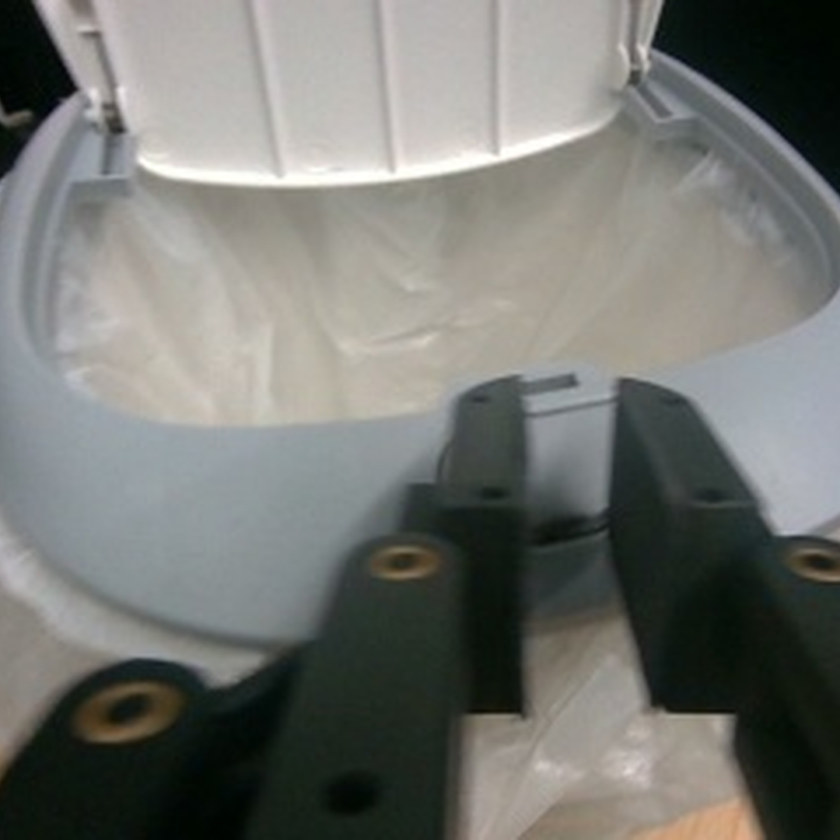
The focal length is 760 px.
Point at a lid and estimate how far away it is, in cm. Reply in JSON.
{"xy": [267, 92], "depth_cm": 20.6}
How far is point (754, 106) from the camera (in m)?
1.23
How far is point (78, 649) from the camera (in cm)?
10.8
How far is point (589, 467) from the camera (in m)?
0.11
